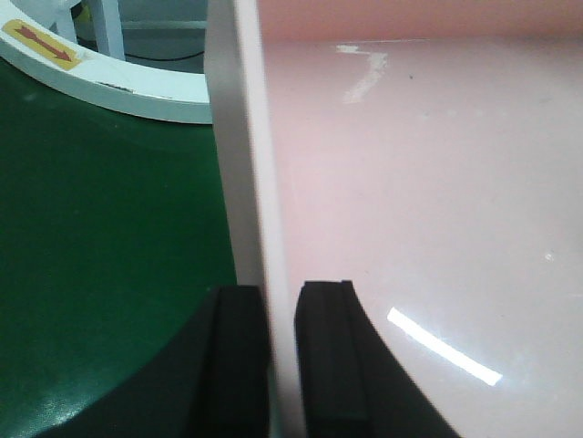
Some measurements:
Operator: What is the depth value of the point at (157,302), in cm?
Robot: It's about 37.5 centimetres away.
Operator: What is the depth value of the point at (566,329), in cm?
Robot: It's about 21.8 centimetres away.
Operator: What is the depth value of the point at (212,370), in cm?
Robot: It's about 8.3 centimetres away.
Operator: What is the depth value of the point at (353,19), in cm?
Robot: It's about 23.0 centimetres away.
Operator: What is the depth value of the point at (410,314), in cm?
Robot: It's about 21.0 centimetres away.
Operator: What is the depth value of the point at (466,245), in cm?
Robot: It's about 22.0 centimetres away.
